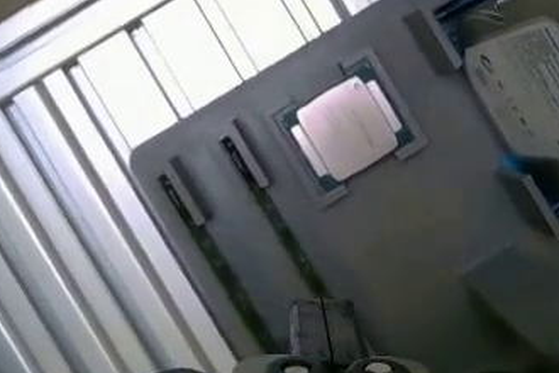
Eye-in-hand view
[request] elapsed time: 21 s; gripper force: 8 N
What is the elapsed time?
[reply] The elapsed time is 21 s.
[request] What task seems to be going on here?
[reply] Placing computer parts into a board
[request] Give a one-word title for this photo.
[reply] Assembly
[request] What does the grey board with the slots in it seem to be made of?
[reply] It seems to be made of plastic.
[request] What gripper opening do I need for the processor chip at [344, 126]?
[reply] Maybe 1.9 inches.
